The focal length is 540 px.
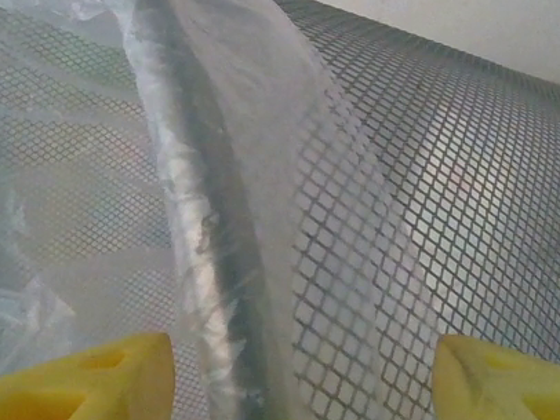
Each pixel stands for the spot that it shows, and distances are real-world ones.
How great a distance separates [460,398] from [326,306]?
2.5 cm

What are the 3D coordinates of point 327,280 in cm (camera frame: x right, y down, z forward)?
(0.7, 1.0, 7.7)

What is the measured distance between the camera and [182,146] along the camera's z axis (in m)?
0.067

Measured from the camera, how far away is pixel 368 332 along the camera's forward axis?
0.082 m

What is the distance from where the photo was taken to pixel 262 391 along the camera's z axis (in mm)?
64

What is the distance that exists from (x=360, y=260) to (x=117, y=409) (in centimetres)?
3.9

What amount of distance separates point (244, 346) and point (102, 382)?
24 mm

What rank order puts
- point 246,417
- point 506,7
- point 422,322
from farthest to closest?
point 506,7 > point 422,322 > point 246,417

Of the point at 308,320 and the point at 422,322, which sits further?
the point at 422,322

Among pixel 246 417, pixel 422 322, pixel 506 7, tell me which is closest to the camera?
pixel 246 417

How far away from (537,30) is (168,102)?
11.83 inches

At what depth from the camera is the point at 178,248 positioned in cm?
6.6

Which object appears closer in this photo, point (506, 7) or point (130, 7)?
point (130, 7)

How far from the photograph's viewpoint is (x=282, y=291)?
6.9 centimetres

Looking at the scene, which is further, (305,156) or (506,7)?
(506,7)

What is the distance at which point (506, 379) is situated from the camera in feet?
0.246

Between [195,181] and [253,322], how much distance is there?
1.8 centimetres

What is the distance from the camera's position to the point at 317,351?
7.3cm

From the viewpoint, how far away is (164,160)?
6.8 centimetres

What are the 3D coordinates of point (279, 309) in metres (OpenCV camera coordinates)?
(0.000, 0.012, 0.068)

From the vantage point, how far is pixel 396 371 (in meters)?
0.086

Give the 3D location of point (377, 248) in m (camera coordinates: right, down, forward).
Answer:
(0.016, 0.006, 0.087)

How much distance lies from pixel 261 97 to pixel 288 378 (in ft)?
0.124
